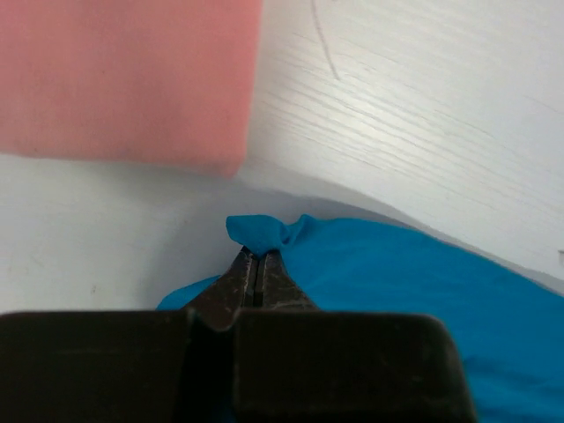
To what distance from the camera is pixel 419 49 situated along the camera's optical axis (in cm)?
15.6

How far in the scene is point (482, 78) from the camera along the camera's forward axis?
16.2 centimetres

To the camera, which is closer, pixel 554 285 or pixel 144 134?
pixel 144 134

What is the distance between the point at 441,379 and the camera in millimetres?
31

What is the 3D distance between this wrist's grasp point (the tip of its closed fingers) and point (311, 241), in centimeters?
3.8

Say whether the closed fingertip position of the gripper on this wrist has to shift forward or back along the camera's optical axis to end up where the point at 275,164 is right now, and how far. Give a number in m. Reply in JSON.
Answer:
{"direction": "forward", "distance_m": 0.023}

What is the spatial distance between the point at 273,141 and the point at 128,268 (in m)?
0.105

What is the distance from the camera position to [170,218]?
0.180 metres

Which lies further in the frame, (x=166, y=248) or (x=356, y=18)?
(x=166, y=248)

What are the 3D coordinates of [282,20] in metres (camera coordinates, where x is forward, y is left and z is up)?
(0.148, -0.003, 0.084)

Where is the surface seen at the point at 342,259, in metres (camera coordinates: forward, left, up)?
(0.185, -0.036, -0.024)

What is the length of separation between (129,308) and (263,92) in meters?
0.146

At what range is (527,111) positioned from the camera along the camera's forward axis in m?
0.169

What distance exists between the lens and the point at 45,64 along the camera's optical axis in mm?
118

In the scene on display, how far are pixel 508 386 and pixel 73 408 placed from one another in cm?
28.2

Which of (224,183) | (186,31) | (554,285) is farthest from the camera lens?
(554,285)

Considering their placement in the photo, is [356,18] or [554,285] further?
[554,285]

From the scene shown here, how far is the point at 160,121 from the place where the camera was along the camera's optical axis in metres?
0.129

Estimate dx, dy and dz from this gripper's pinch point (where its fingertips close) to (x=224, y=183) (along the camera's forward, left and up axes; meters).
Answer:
(0.025, 0.020, 0.032)

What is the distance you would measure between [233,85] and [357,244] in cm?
10.3

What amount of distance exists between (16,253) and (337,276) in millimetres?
172

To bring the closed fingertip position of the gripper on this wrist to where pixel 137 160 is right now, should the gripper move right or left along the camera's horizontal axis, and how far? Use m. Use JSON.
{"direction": "left", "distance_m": 0.049}

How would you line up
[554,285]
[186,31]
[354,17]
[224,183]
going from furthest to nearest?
[554,285] > [224,183] > [354,17] > [186,31]

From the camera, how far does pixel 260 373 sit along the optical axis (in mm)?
32

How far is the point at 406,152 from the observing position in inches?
6.83

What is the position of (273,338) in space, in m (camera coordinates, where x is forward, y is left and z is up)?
(0.033, 0.000, -0.012)
